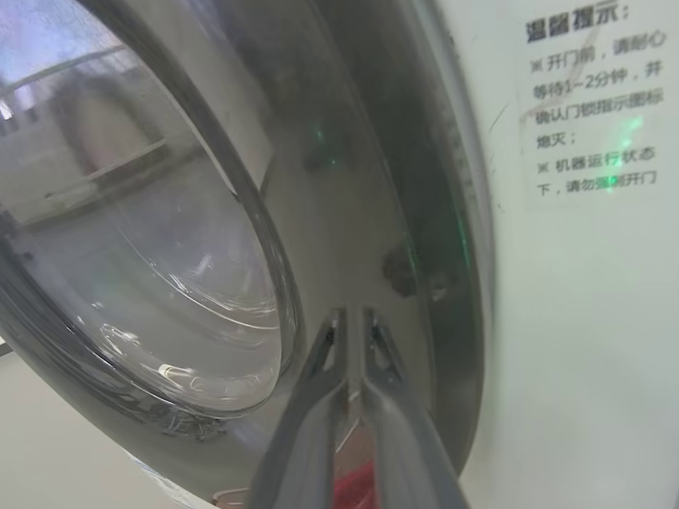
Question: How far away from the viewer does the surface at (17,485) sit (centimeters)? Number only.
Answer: 69.7

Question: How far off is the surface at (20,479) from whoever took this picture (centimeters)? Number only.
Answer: 70.9

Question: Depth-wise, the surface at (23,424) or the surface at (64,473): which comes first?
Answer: surface at (64,473)

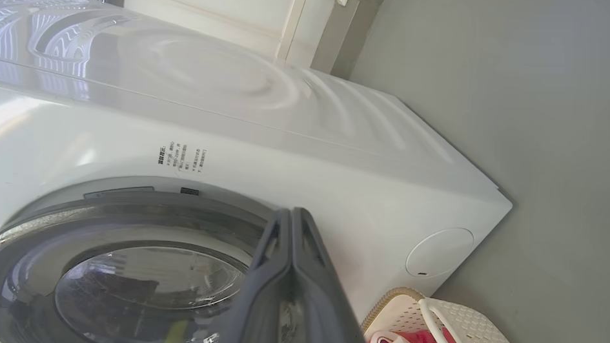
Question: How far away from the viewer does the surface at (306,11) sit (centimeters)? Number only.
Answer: 105.0

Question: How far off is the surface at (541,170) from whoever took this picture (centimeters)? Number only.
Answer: 44.2

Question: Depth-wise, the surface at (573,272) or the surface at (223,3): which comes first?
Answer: surface at (573,272)

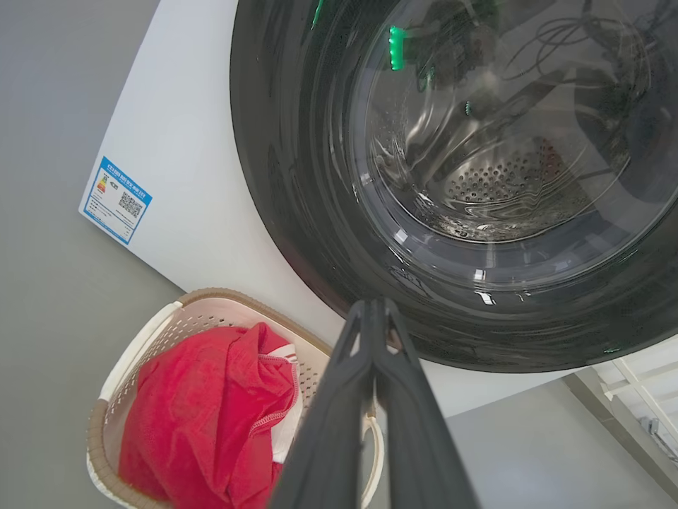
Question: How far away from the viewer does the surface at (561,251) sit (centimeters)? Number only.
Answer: 33.5

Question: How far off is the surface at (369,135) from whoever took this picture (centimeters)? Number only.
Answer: 32.5

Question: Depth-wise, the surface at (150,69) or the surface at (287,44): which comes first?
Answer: surface at (287,44)

